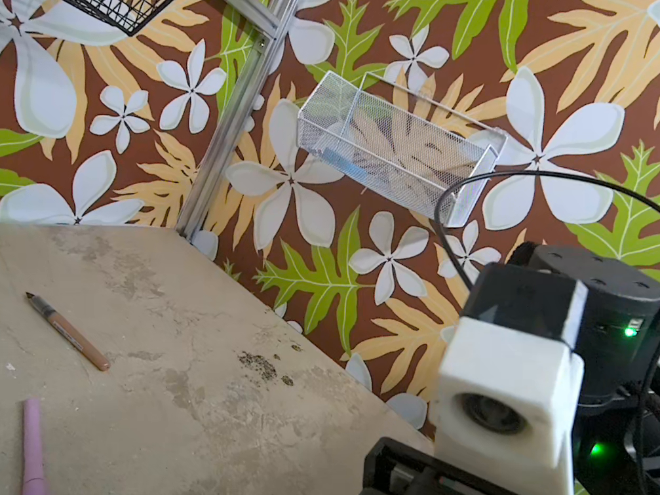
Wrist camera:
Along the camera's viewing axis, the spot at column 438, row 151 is 71.0 centimeters out.
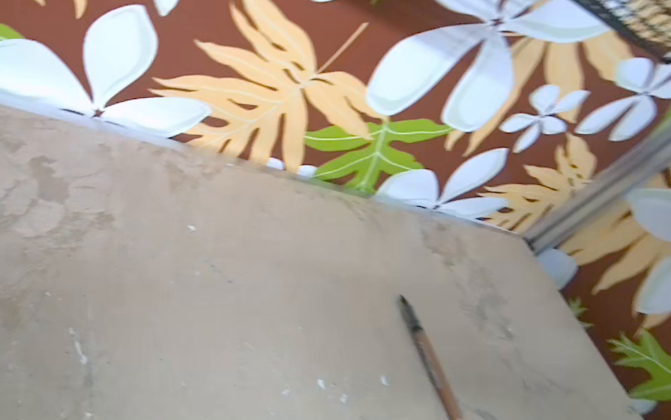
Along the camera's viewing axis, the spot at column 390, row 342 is 46.8 centimeters out.
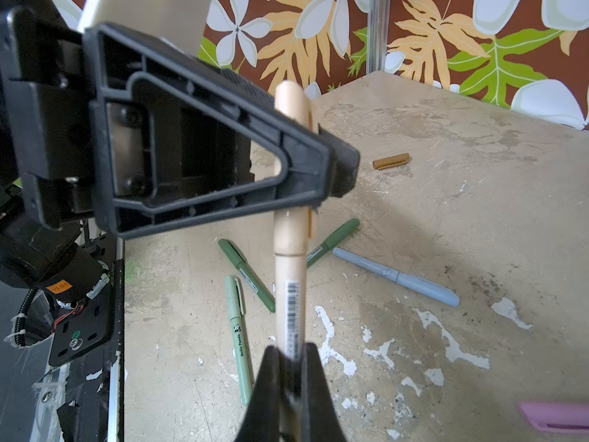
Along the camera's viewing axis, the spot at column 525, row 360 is 22.3 centimeters out.
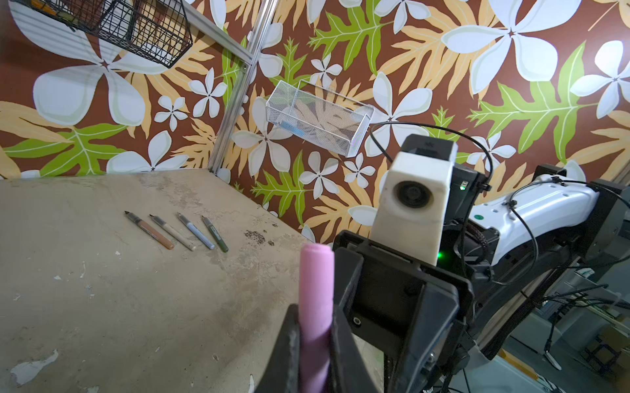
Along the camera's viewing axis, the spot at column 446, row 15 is 56.4 centimeters out.
